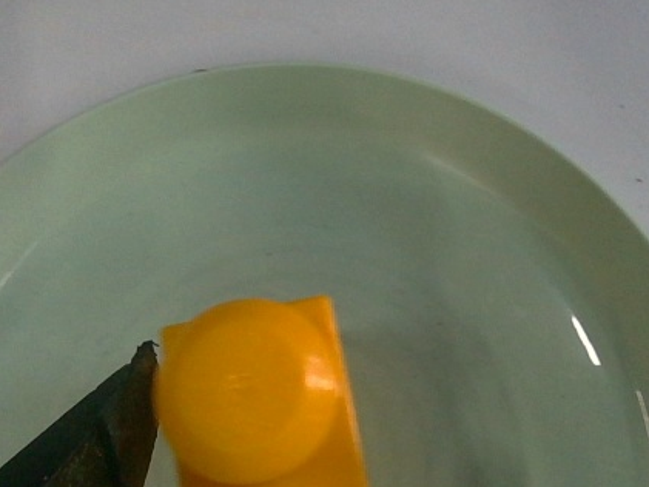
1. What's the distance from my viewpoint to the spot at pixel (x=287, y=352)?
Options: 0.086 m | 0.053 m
0.086 m
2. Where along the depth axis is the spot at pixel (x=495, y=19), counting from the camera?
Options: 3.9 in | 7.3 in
7.3 in
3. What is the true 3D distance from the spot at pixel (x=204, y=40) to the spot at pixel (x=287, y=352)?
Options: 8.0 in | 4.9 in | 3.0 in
4.9 in
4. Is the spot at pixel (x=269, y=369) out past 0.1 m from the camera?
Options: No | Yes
No
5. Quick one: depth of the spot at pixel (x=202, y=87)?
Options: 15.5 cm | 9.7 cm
15.5 cm
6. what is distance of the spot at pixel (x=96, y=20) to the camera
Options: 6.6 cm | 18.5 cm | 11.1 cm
18.5 cm
